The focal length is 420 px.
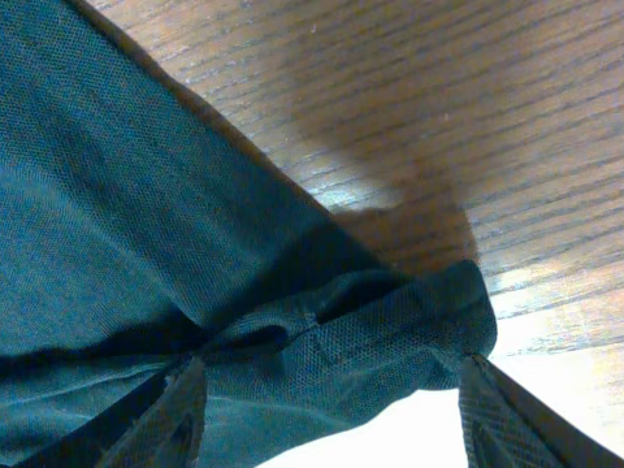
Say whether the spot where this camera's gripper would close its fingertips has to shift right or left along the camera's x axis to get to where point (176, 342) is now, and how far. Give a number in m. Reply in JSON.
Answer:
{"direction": "left", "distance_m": 0.050}

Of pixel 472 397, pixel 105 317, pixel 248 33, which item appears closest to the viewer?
pixel 472 397

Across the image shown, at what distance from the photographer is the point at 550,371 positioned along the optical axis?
0.128 meters

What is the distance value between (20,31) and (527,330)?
0.547ft

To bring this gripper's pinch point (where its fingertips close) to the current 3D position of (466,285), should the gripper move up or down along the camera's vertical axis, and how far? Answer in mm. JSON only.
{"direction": "up", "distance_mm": 21}

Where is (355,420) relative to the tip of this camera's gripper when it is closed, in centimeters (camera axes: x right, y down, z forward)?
(0.9, 2.2, 3.3)

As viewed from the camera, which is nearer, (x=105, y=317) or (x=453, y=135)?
(x=453, y=135)

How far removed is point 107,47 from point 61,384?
0.114 m

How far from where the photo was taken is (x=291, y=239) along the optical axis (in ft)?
0.408

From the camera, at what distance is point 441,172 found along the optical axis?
0.113 meters

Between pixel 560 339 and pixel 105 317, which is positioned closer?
pixel 560 339

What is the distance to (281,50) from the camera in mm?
109

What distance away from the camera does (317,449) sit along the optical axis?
0.153 meters

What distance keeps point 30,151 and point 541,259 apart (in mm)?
149

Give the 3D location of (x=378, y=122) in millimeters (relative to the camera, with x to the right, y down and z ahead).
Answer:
(18, -30, 111)

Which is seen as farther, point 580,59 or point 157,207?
point 157,207

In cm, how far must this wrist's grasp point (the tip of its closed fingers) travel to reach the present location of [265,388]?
3.2

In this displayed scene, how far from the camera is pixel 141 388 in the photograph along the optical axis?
0.075 metres

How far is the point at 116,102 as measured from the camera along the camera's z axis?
11.9cm

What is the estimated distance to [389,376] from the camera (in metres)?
0.118

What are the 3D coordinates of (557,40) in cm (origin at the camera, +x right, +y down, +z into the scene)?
(5.9, -4.7, 9.8)

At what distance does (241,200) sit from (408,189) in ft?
0.157

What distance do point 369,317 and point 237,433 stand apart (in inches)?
3.01

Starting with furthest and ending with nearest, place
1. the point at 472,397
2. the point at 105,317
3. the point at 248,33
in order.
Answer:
the point at 105,317 > the point at 248,33 > the point at 472,397

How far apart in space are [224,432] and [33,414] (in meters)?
0.075

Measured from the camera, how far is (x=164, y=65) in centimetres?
11.5

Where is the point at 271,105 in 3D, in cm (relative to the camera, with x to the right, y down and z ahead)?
(-1.1, -3.5, 11.4)
